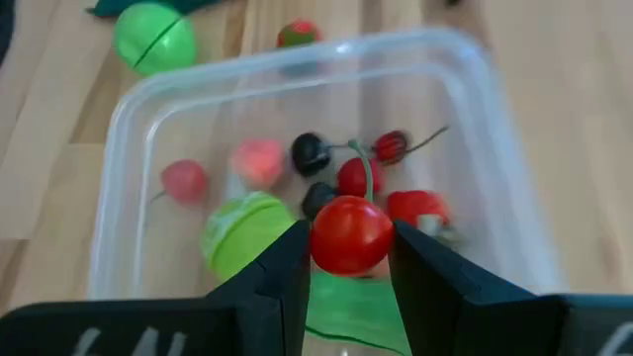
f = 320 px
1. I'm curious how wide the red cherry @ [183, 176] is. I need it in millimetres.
25 millimetres
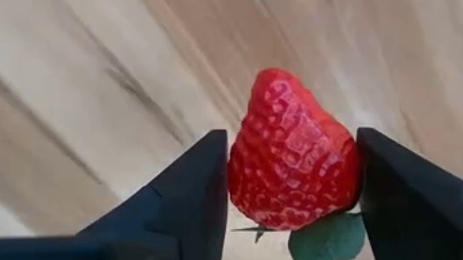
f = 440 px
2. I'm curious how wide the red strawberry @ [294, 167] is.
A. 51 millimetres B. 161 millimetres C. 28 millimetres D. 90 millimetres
C. 28 millimetres
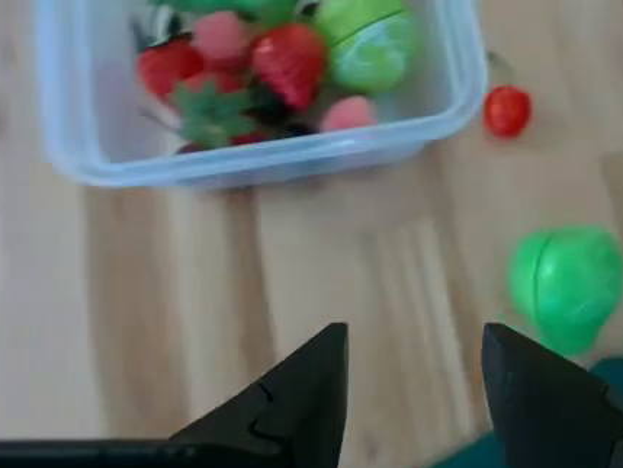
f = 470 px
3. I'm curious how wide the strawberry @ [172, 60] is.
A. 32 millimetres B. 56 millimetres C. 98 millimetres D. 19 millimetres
A. 32 millimetres
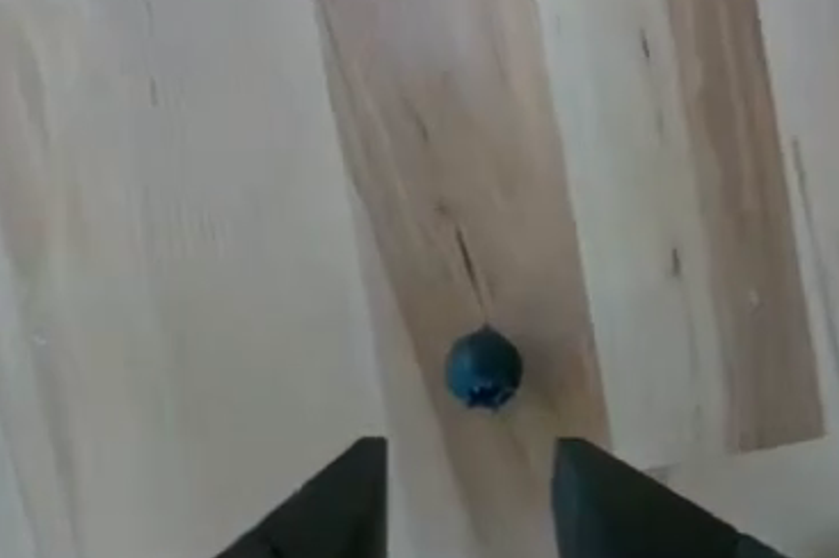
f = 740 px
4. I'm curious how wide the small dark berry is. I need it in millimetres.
14 millimetres
